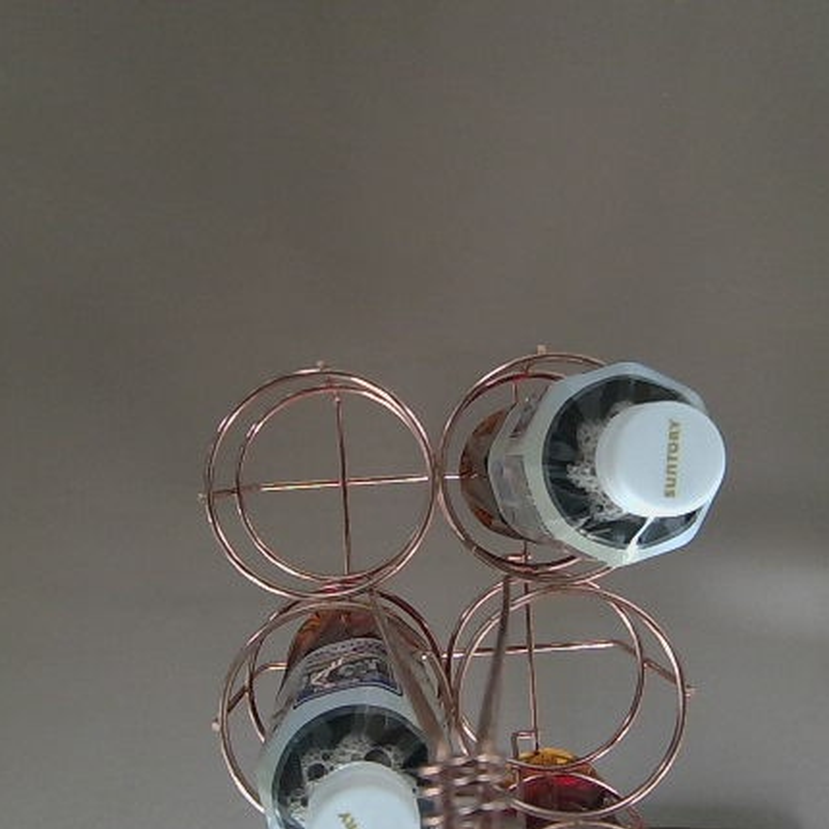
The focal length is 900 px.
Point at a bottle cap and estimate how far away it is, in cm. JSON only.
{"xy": [658, 448], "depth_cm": 25.4}
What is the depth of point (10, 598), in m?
0.529
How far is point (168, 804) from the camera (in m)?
0.560
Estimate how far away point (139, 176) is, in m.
0.508
